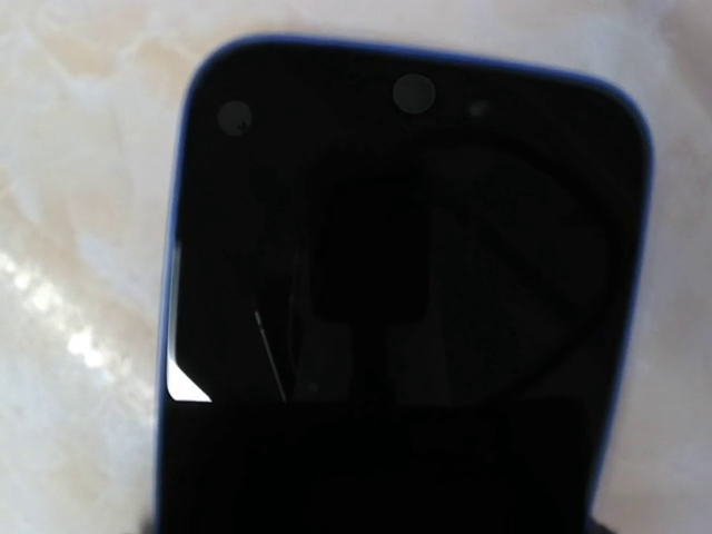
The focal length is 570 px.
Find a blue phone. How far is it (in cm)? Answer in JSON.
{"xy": [406, 228], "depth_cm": 8.7}
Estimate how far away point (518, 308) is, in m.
0.088
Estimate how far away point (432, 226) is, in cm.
8.7
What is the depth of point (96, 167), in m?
0.088
